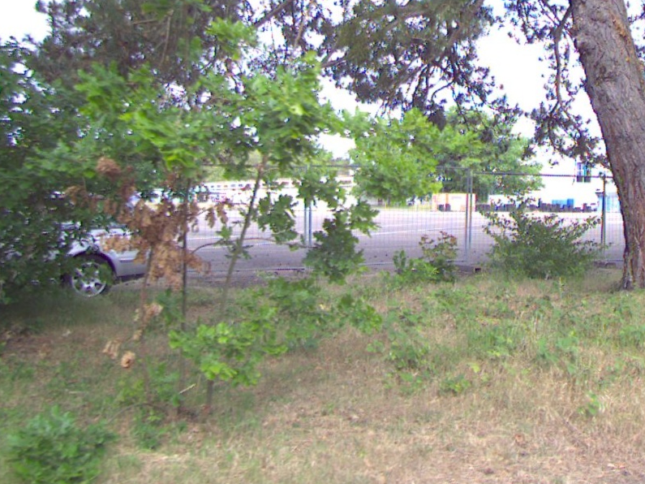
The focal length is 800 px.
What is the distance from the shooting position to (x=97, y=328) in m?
7.80

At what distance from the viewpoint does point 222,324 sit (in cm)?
791

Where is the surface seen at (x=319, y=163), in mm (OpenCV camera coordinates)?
(-10, -423, 4470)

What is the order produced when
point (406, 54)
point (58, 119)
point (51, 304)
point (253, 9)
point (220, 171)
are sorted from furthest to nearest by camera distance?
point (406, 54) > point (253, 9) > point (51, 304) > point (58, 119) > point (220, 171)

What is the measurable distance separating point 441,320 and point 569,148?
944cm

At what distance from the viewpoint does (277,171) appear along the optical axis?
4.14 metres

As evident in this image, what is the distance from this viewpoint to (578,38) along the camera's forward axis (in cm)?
993

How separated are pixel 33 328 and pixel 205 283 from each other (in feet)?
15.0

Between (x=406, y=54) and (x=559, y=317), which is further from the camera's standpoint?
(x=406, y=54)

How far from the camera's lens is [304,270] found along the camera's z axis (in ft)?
15.6

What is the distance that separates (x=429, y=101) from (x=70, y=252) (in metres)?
9.10

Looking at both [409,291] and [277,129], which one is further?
[409,291]

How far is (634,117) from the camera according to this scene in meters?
9.49

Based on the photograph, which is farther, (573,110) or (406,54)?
(406,54)

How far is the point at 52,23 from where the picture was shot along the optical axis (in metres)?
8.69

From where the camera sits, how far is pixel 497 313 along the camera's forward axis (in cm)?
758

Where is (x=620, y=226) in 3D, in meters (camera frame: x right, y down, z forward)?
(3.79, -0.18, 9.87)

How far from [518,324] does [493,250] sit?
5961mm

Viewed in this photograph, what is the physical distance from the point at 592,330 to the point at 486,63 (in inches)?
414

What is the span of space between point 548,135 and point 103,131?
13617 millimetres

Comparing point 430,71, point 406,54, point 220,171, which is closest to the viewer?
point 220,171

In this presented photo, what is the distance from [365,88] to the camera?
53.9ft

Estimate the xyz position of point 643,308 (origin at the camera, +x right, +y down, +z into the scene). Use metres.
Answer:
(3.18, 0.63, 7.73)
